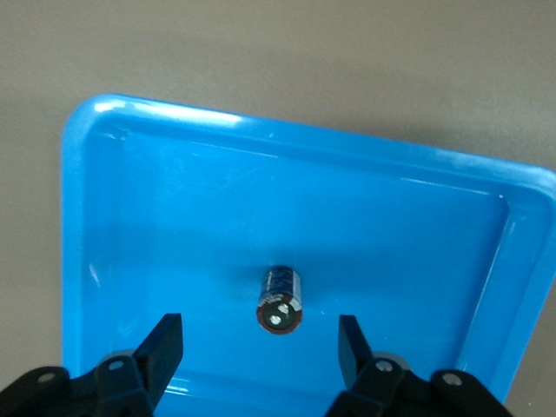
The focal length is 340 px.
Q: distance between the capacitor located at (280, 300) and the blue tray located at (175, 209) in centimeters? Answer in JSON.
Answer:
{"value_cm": 10.3}
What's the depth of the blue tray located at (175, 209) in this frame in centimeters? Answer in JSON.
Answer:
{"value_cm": 24.8}
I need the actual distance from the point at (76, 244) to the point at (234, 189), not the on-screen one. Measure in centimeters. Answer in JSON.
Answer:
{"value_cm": 11.6}
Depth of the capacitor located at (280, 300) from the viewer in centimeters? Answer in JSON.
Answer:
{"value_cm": 21.1}
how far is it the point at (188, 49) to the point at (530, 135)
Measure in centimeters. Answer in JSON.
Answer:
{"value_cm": 24.0}
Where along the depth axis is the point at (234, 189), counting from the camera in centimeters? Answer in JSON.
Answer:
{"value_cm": 24.3}
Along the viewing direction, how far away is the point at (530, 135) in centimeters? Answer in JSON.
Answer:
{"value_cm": 22.9}
